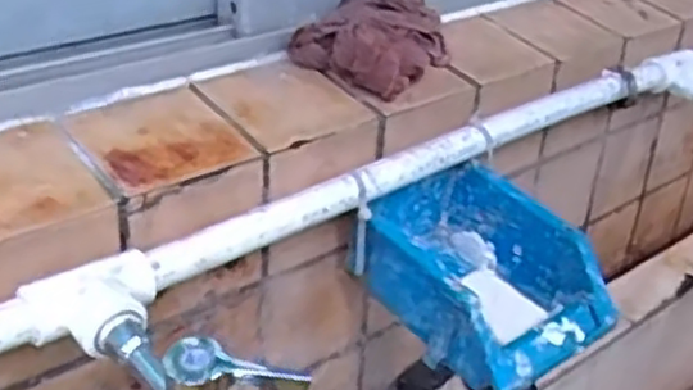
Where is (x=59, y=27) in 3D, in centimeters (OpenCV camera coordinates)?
(-19.8, -11.6, 59.3)

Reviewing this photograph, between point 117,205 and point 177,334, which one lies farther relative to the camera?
point 177,334

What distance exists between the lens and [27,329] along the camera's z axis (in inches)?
18.64

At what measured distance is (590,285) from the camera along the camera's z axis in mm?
636

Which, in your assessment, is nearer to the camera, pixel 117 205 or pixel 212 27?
pixel 117 205

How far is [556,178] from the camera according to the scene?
86.2cm

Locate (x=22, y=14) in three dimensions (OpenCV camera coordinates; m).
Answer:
(-0.218, -0.122, 0.577)

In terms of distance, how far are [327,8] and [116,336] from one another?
0.337 meters

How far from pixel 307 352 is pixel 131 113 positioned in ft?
0.781

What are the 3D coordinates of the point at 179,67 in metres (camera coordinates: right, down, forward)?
(-0.124, -0.095, 0.637)

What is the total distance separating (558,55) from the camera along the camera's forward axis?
772mm

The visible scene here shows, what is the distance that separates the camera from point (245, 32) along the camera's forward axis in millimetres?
659

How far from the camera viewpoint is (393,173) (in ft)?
2.071

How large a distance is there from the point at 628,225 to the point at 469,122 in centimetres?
37.0

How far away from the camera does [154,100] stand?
0.600 metres

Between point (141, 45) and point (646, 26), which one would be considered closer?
point (141, 45)

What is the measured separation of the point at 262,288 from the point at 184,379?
22.9 cm

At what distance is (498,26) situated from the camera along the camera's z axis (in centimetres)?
79.3

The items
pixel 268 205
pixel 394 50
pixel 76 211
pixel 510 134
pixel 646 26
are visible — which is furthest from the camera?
pixel 646 26

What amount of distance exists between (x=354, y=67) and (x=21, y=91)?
23.1 centimetres

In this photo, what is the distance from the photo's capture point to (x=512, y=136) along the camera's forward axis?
0.711 m

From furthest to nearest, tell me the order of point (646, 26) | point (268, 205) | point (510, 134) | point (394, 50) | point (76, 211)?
point (646, 26)
point (510, 134)
point (394, 50)
point (268, 205)
point (76, 211)

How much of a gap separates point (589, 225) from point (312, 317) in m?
0.391
